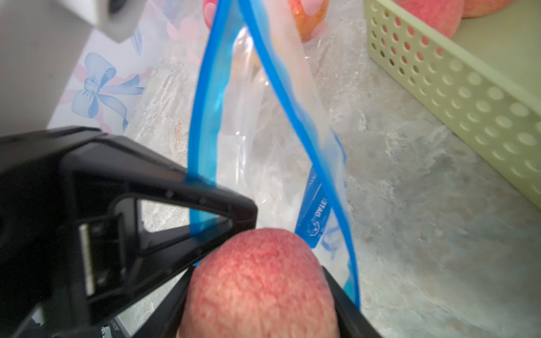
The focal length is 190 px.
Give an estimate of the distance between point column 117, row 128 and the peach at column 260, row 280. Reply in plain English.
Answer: 61.3 cm or so.
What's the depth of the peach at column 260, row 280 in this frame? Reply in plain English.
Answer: Roughly 5.8 cm.
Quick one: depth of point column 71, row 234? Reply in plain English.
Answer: Depth: 6.4 cm.
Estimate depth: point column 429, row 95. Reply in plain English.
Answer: Maybe 17.5 cm.
